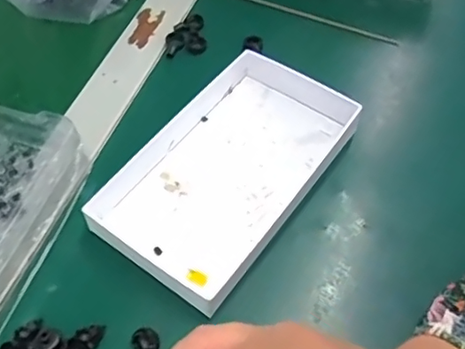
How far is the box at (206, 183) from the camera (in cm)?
38.1
